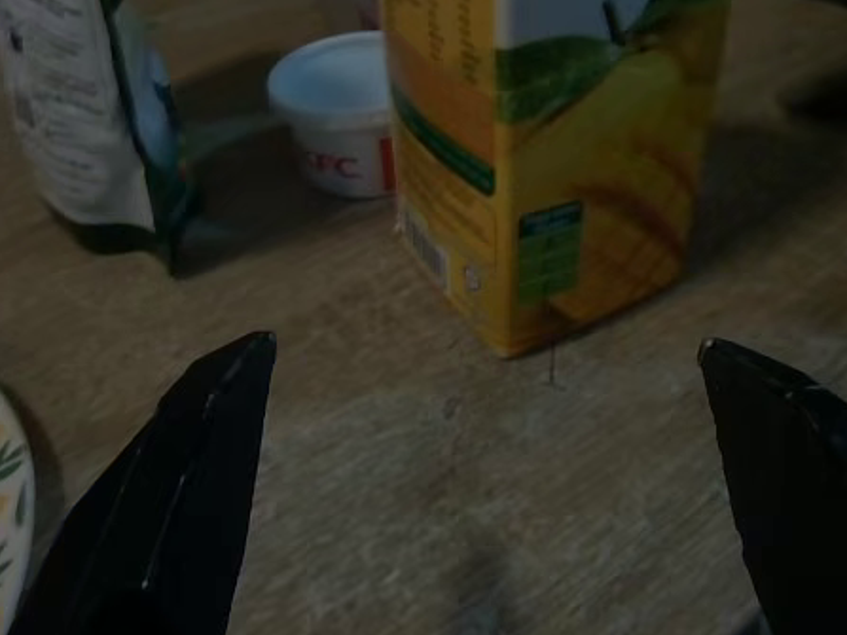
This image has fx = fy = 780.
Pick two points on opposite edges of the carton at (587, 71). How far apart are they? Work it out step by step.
Real span ≈ 9.3 cm
Opposite edges: (391, 71), (719, 71)
Apparent span = 719 − 391 = 328 px
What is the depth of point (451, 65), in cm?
20.1
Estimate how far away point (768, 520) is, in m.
0.09
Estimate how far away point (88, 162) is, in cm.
27.5
